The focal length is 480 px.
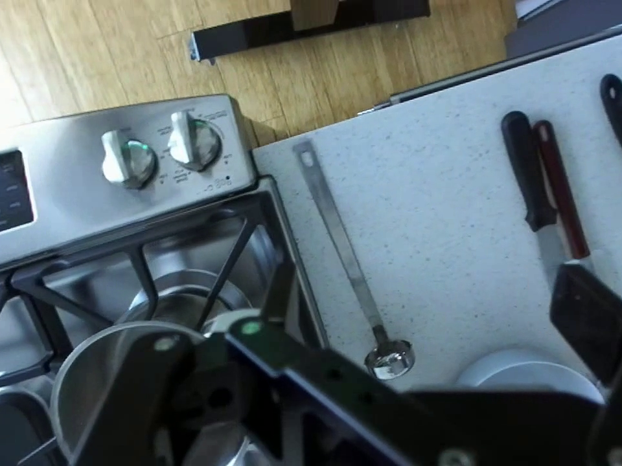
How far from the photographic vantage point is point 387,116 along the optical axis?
20.01 inches

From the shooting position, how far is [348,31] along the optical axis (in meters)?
1.347

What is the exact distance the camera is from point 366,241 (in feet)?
1.756

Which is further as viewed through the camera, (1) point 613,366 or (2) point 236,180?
(2) point 236,180

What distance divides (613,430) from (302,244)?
1.538 feet

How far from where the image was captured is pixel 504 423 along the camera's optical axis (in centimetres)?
8.6

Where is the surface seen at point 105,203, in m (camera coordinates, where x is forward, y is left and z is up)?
(0.505, 0.212, 0.031)

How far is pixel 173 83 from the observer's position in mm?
1377

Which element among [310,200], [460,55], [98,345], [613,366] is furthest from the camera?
[460,55]

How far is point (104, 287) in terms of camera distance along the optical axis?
1.729 feet

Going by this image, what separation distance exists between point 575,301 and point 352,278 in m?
0.402

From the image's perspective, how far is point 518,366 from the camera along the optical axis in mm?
524

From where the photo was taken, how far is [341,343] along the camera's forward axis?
1.836ft

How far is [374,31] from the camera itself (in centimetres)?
134.8

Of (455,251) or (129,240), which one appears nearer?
(129,240)

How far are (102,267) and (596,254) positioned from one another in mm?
547

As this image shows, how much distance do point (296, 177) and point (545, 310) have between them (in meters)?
0.331

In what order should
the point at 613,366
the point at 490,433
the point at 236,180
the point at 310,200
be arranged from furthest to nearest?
1. the point at 310,200
2. the point at 236,180
3. the point at 613,366
4. the point at 490,433

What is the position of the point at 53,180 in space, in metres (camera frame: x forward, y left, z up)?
(0.514, 0.270, 0.055)

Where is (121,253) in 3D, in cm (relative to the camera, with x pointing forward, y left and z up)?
(51.2, 19.9, -2.2)

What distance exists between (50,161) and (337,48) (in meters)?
1.017

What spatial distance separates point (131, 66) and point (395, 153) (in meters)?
1.110

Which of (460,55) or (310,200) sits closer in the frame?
(310,200)
